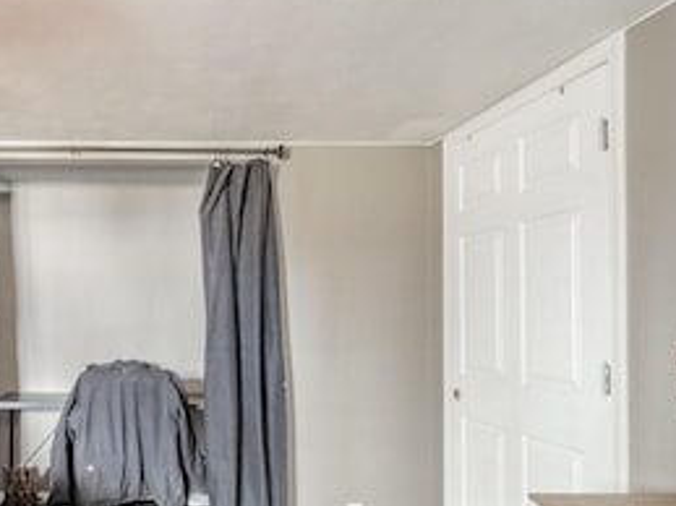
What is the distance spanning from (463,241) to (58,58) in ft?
6.24

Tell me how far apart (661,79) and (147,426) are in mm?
2401

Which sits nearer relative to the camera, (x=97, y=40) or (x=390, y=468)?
(x=97, y=40)

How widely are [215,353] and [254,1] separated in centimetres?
163

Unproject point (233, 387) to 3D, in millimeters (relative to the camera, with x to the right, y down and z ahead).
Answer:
(-519, 644, 2737)

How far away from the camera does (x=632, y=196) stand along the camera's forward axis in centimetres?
215

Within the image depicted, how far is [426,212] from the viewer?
3.19 meters

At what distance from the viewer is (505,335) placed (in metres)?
2.65

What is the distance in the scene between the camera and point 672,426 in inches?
77.8

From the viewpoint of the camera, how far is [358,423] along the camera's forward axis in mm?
2988

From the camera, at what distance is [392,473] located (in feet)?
9.89

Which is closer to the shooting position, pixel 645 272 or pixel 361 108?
pixel 645 272

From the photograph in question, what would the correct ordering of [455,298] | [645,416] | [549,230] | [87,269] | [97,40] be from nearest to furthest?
[97,40]
[645,416]
[549,230]
[455,298]
[87,269]

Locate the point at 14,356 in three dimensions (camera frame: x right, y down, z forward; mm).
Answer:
(-2162, 681, 3435)

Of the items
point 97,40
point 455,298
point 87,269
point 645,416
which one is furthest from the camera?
point 87,269

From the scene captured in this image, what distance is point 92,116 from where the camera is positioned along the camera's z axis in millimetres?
2372

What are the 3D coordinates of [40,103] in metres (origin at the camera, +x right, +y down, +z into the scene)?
(-1.19, -0.61, 2.16)

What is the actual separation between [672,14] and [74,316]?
10.4 feet

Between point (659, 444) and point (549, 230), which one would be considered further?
point (549, 230)

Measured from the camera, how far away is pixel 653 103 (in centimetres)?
210

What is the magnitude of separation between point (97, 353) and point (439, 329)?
2091mm

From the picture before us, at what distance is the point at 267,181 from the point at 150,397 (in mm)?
1256

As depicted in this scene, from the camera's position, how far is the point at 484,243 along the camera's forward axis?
280 cm
